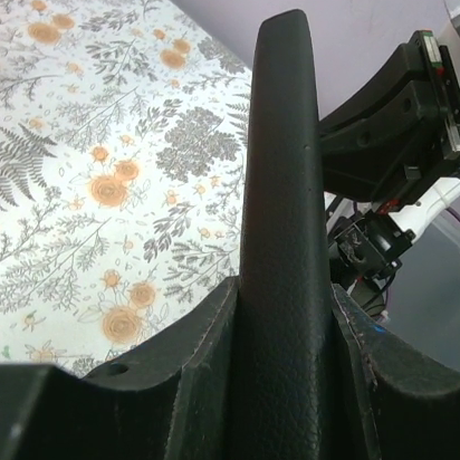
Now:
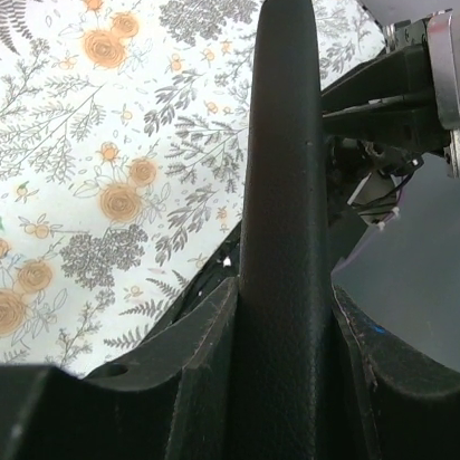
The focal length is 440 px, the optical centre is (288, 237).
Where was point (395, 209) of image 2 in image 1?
[384, 312]
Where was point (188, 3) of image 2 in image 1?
[180, 149]
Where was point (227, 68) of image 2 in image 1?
[216, 199]
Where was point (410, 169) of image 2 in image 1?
[390, 271]
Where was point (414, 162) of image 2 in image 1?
[393, 264]
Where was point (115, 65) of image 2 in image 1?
[118, 203]
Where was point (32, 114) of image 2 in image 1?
[43, 250]
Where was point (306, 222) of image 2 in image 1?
moved
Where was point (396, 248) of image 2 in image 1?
hidden
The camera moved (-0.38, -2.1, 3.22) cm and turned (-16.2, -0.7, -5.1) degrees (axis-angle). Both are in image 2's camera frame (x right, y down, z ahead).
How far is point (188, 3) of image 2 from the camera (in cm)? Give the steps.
Match in image 1: (180, 149)
Lens distortion: small
Without the rotation = (180, 149) rotated by (16.2, 0.7, 5.1) degrees = (189, -2)
Disparity in y = -2 - 3 = -5 px, too small to triangulate
Depth by eye ≈ 53.0 cm
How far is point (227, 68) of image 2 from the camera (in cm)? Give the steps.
Match in image 1: (216, 199)
Lens distortion: small
Without the rotation = (216, 199) rotated by (16.2, 0.7, 5.1) degrees = (226, 61)
Disparity in y = 61 - 68 = -7 px, too small to triangulate
Depth by eye ≈ 54.0 cm
